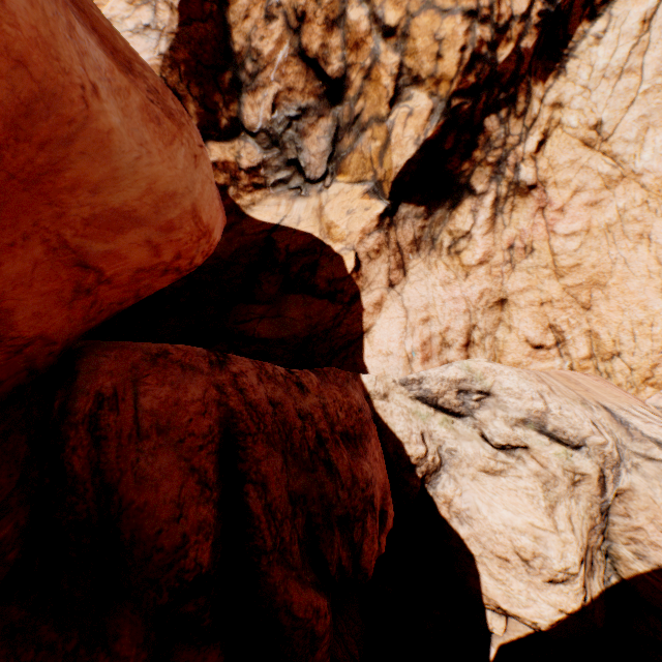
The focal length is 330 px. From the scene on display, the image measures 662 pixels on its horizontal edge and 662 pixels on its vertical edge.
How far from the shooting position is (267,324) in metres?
10.5

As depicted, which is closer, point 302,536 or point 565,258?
point 302,536

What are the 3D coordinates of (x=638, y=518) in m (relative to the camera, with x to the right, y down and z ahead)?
(7.55, 4.60, 8.12)

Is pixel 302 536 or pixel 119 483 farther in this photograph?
pixel 302 536

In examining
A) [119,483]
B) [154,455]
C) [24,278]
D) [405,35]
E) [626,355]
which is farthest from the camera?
[626,355]

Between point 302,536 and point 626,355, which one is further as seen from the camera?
point 626,355

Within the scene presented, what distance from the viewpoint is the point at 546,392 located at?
909 cm

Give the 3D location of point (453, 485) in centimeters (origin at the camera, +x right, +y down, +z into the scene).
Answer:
(347, 437, 936)

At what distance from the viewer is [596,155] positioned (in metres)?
12.4

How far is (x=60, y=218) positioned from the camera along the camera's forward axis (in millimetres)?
3771

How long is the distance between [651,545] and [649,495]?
121 cm

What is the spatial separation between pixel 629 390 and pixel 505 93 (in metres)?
11.6

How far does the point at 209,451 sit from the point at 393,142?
38.8 feet

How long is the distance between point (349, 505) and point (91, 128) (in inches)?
252

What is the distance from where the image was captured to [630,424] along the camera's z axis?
8.85m

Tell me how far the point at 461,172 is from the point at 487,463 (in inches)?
407

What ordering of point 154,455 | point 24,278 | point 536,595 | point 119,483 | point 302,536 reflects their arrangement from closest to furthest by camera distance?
point 24,278 → point 119,483 → point 154,455 → point 302,536 → point 536,595

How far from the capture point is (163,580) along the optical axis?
4090 millimetres

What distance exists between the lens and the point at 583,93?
1202 centimetres

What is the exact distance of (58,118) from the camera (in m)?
2.96

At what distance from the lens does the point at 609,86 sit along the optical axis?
1196 cm

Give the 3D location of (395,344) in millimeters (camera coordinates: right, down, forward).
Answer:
(2182, 471, 11172)

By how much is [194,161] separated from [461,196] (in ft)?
36.3
